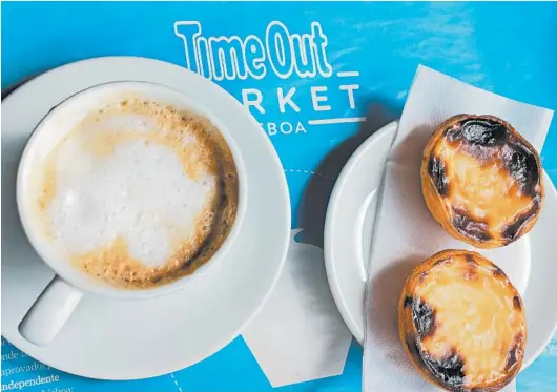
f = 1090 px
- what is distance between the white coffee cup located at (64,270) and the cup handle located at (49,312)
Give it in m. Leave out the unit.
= 0.021
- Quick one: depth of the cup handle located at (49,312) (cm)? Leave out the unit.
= 47.7
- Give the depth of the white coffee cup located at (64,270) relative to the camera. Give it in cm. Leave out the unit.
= 48.6
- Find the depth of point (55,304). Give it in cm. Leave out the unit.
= 48.0
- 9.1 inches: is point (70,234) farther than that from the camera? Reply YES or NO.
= YES
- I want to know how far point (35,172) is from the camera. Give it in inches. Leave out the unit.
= 19.6
